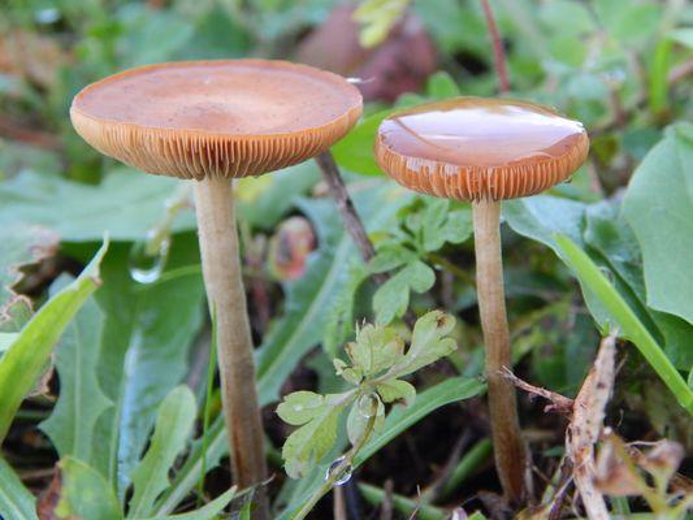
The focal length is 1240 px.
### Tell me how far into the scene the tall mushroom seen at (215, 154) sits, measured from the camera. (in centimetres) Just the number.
15.1

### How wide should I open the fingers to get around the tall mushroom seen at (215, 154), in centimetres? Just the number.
3.3

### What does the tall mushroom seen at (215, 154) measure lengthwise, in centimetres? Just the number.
5.9

